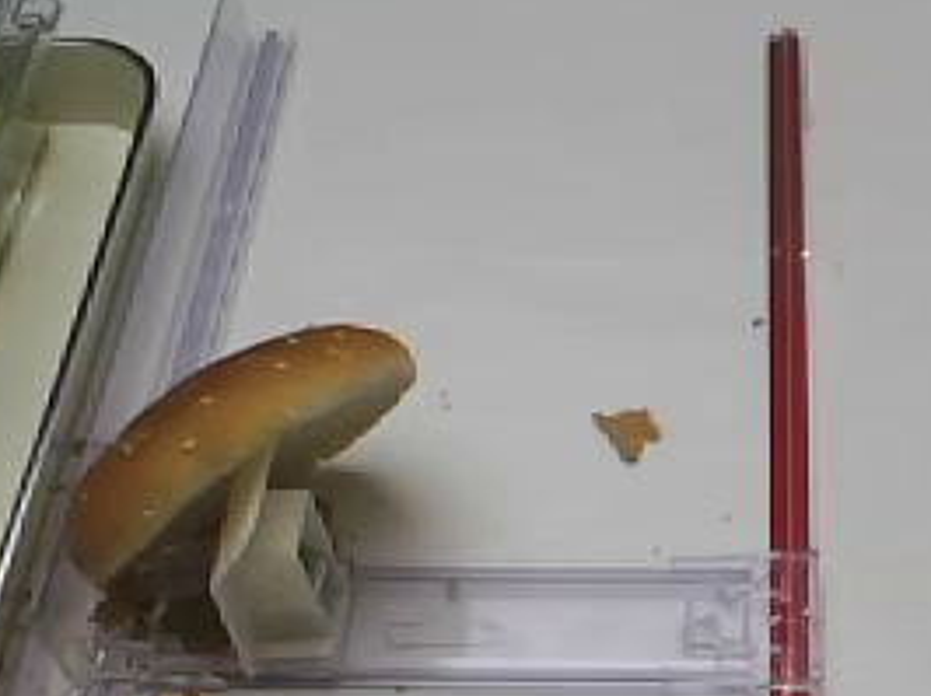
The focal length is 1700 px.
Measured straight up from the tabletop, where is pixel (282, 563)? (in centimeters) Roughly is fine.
Approximately 4 cm.
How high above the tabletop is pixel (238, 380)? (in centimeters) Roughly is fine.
Approximately 8 cm.
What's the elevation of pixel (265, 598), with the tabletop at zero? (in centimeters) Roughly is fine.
Approximately 3 cm.
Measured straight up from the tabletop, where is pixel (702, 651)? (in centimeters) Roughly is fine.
Approximately 0 cm.
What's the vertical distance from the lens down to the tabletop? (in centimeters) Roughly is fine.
Approximately 34 cm.
